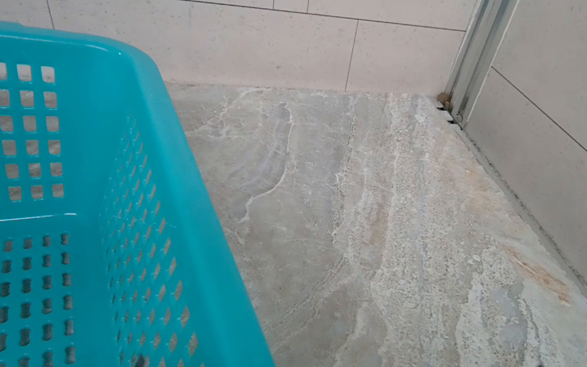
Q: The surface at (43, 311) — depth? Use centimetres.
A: 22.6
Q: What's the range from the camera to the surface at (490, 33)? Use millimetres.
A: 404
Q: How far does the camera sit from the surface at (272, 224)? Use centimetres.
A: 28.7
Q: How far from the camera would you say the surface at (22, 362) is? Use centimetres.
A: 20.6
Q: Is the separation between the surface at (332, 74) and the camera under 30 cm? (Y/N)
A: N
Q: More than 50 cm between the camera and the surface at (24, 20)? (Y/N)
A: N
